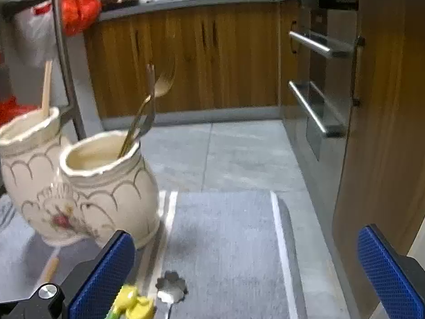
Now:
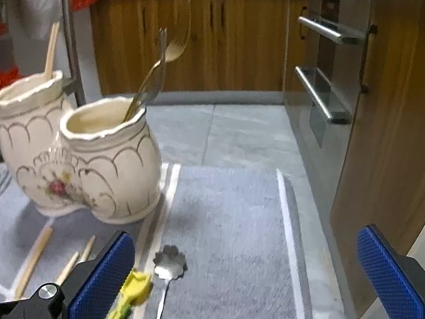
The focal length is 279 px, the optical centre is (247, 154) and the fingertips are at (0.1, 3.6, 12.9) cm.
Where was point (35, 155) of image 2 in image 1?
[38, 190]
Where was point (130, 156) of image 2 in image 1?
[128, 189]
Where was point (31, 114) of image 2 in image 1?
[32, 152]
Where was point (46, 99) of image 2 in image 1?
[45, 137]
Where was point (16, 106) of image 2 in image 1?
[18, 145]
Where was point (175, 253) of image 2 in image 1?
[175, 277]
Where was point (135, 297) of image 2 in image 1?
out of view
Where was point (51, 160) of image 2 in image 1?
[53, 194]
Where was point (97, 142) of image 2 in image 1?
[96, 178]
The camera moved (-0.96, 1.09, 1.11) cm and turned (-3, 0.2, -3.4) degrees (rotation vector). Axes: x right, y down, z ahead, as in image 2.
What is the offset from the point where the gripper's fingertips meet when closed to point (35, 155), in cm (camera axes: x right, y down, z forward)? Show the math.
Same point in image 1: (38, 190)
Lens distortion: too large to triangulate
Depth by eye ≈ 19.4 cm
Right of the camera ≈ -18.8 cm
Down from the camera ≈ 0.1 cm
From the fingertips = (right, down, depth) - fingertips = (-18.8, 0.1, 19.4) - (0.1, 3.6, 12.9) = (-18.9, -3.5, 6.5) cm
Would the fingertips close on that exact spot? no
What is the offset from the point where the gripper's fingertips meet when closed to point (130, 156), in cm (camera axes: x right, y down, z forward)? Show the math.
Same point in image 1: (128, 189)
Lens distortion: too large to triangulate
Depth by eye ≈ 21.2 cm
Right of the camera ≈ -9.5 cm
Down from the camera ≈ 0.2 cm
From the fingertips = (right, down, depth) - fingertips = (-9.5, 0.2, 21.2) - (0.1, 3.6, 12.9) = (-9.6, -3.4, 8.3) cm
Would the fingertips close on that exact spot? no
